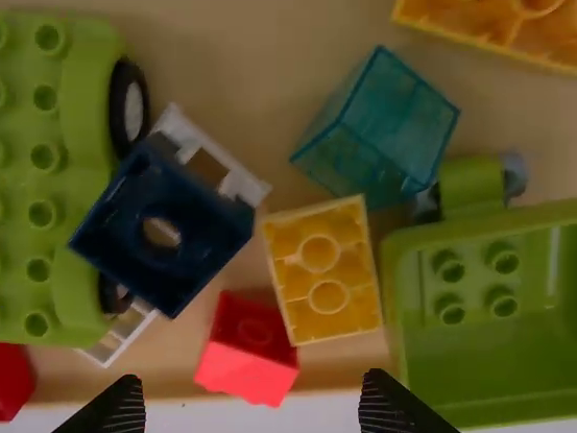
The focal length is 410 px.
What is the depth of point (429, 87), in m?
0.115
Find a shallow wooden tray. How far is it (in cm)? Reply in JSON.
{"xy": [222, 45], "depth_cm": 12.6}
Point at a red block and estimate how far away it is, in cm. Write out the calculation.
Position in the image: (248, 353)
Opposite edges: (210, 337), (298, 364)
Size in pixels = sqrt((298 - 210)^2 + (364 - 337)^2) = 92 px
Physical size: about 3.2 cm
Distance = focal length * physical size / size in pixels = 410 * 3.2 / 92 = 14.3 cm
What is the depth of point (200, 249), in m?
0.104
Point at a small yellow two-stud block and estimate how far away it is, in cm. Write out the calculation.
Position in the image: (323, 269)
Opposite edges: (311, 206), (336, 337)
Size in pixels = sqrt((336 - 311)^2 + (337 - 206)^2) = 133 px
Physical size: about 4.4 cm
Distance = focal length * physical size / size in pixels = 410 * 4.4 / 133 = 13.6 cm
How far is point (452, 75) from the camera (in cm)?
12.6
